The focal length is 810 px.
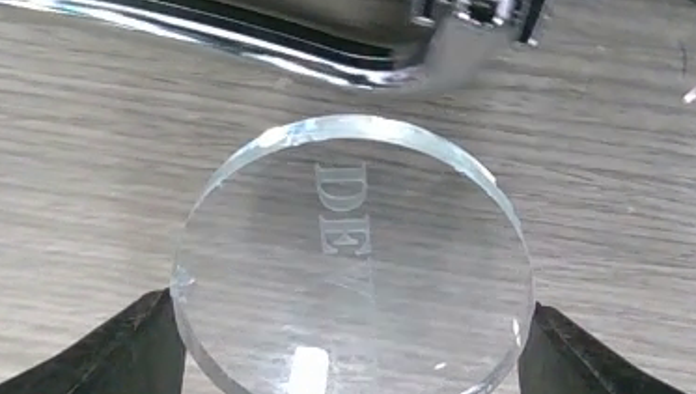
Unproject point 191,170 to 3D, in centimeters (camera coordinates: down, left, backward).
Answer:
(-0.5, 3.3, -16.9)

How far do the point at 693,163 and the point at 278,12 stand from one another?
87 mm

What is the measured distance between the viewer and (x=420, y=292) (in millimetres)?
141

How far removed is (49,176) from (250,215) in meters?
0.059

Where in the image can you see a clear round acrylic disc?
[355,269]

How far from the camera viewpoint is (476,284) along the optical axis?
0.141m

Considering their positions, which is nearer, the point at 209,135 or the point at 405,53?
the point at 405,53

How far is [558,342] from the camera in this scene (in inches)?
4.64

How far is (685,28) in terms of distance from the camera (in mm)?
148

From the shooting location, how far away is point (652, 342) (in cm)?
17.9

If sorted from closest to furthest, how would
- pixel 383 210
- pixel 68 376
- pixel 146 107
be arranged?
pixel 68 376 → pixel 383 210 → pixel 146 107

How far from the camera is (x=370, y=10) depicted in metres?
0.151

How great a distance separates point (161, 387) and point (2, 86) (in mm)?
74

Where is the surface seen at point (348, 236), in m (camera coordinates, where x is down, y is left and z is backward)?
(0.007, 0.000, -0.138)

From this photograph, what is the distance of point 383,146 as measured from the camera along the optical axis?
13.5 centimetres

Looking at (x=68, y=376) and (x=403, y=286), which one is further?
(x=403, y=286)

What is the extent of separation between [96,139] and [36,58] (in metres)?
0.019

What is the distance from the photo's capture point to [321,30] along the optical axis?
15.1 cm
